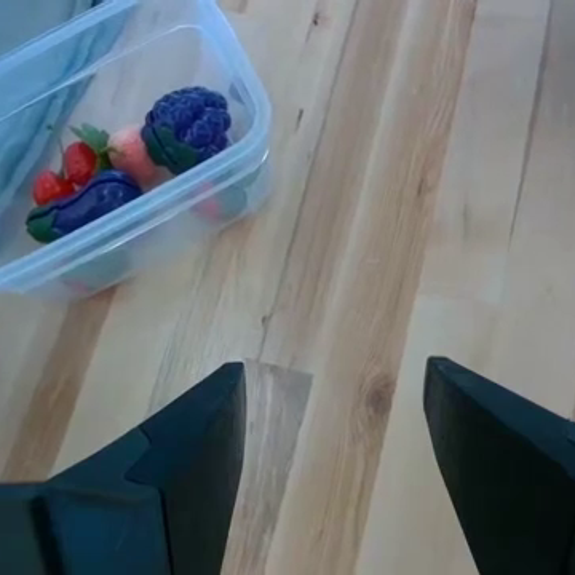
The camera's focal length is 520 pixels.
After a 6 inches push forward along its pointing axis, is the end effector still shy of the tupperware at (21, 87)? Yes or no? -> yes
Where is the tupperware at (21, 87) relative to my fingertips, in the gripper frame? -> left by 157 millimeters, up by 66 millimeters, forward by 210 millimeters
